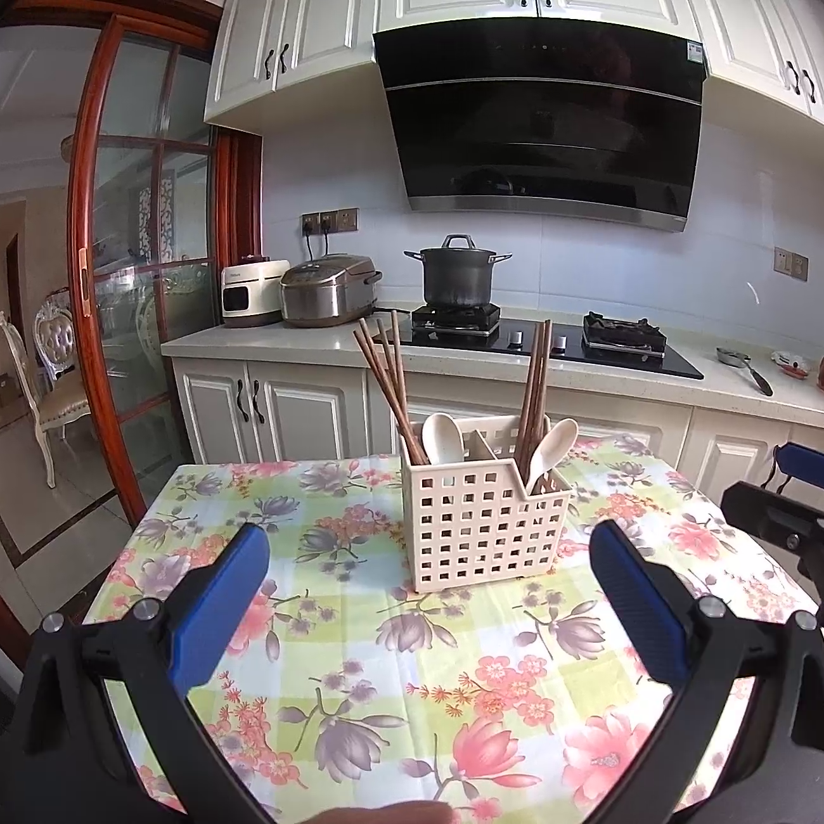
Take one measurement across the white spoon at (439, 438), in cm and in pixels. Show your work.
True size ~ 3.7 cm
Edges: (422, 440), (461, 436)
Size in pixels = sqrt((461 - 422)**2 + (440 - 436)**2) = 39 px
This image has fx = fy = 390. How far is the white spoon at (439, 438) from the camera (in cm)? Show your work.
Depth = focal length * true size / size in pixels = 390 * 3.7 / 39 = 37.0 cm
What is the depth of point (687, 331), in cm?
112.9
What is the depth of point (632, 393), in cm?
71.0
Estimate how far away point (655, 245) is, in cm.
105.8
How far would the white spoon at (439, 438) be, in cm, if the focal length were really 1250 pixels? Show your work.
Depth = focal length * true size / size in pixels = 1250 * 3.7 / 39 = 118.6 cm
